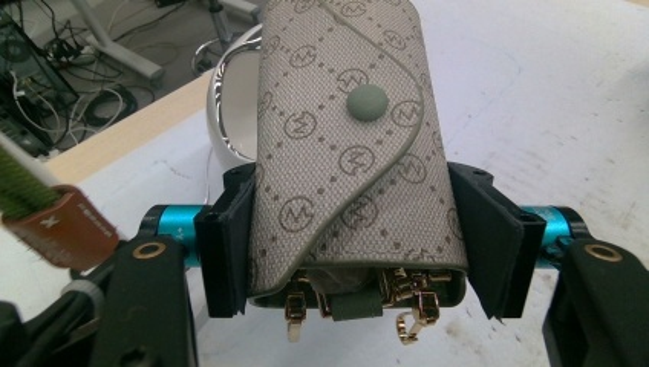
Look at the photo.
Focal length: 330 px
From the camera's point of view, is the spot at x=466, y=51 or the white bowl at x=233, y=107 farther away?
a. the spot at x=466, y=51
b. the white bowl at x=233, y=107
a
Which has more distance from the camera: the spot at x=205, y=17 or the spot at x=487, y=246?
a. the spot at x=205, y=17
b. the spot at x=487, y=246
a
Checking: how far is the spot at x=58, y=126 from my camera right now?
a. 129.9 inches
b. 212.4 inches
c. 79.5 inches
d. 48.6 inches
d
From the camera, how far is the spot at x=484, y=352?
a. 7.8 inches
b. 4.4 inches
a
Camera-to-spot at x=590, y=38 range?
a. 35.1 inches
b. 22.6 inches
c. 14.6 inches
c
